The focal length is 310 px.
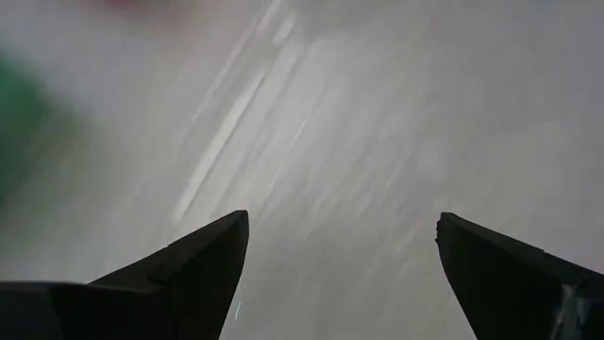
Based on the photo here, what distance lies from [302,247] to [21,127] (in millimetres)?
190

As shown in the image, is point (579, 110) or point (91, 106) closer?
point (91, 106)

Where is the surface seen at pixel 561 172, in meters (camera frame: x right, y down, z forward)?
(0.210, -0.001, 0.247)

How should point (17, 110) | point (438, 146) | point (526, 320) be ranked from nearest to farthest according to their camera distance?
point (526, 320)
point (17, 110)
point (438, 146)

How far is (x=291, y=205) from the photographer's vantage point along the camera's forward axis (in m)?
0.210

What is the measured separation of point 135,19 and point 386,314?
0.901ft

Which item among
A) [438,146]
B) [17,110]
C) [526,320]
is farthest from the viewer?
[438,146]

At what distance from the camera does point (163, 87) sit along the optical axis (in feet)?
0.703

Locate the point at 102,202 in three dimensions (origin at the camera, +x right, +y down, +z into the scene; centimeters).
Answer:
(-12.9, 1.8, 19.3)

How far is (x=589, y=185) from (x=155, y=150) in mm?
338

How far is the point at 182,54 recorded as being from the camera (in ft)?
0.726

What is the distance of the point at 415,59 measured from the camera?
0.249 m

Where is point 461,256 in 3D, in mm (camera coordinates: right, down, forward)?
(46, 24, 88)

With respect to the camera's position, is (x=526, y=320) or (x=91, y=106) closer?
(x=526, y=320)

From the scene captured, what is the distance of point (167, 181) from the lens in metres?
0.201

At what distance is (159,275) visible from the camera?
0.206 feet

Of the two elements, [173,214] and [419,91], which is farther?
[419,91]

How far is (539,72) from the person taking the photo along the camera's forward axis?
0.866 feet

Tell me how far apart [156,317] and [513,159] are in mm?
273

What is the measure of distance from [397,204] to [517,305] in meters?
0.155

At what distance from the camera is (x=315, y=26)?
0.242m

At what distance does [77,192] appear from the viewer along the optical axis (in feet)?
0.629

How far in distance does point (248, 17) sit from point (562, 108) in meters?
0.273
